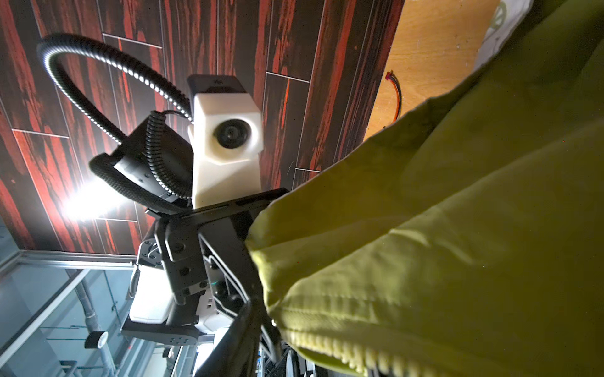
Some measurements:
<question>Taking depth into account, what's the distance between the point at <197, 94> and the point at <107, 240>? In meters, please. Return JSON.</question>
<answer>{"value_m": 0.83}</answer>
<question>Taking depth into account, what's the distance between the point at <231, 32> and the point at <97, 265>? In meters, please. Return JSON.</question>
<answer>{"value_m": 0.78}</answer>
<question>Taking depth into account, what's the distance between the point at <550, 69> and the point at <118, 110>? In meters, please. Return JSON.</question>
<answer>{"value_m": 0.74}</answer>
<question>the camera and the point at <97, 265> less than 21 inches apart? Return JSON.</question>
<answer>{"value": false}</answer>
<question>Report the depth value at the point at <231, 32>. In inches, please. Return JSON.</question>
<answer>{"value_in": 19}</answer>
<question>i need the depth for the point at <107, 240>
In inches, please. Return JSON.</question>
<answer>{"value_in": 26}</answer>
